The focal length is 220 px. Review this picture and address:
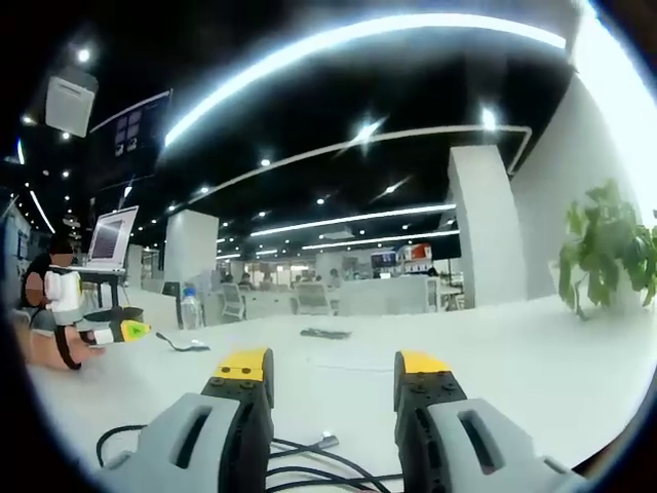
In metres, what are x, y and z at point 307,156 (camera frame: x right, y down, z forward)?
(-0.468, -1.275, 2.850)

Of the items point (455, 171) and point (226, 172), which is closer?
point (455, 171)

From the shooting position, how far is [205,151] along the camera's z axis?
265.8 centimetres

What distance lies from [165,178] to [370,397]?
4.626m

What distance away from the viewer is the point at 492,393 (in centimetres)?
17.3

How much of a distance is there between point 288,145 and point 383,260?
11.412 feet

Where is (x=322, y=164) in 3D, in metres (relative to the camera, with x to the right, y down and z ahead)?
(-0.301, -1.389, 3.476)

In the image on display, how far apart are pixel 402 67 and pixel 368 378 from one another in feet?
7.984

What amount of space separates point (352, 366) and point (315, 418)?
0.176 m

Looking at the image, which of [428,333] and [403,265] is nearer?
[428,333]

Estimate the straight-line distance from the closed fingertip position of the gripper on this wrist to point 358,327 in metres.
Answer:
0.630

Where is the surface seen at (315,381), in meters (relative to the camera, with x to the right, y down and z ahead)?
(-0.039, 0.211, 0.292)

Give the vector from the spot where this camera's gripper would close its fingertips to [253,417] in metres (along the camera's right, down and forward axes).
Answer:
(-0.042, 0.005, -0.073)

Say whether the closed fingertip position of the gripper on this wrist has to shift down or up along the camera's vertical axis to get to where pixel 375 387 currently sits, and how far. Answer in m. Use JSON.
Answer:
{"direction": "down", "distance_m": 0.148}

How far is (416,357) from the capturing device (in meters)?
0.088

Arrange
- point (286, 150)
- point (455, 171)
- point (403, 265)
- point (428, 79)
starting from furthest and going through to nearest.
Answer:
point (403, 265), point (286, 150), point (455, 171), point (428, 79)

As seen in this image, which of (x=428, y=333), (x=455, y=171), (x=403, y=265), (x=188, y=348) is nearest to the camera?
(x=188, y=348)

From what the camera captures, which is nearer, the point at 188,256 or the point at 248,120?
the point at 248,120

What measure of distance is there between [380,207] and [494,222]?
3008 mm

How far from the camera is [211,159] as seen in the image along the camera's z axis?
2.871 meters

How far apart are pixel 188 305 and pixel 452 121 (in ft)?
10.130

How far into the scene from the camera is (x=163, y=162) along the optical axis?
101.69 inches

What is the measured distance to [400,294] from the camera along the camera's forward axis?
3.265 ft

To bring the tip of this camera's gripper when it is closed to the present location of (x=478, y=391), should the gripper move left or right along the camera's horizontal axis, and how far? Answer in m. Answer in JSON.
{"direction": "right", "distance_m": 0.165}

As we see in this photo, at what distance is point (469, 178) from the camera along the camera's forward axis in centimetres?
233.8

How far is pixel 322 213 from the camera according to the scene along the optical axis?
5151 mm

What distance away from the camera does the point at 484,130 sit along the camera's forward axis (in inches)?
87.04
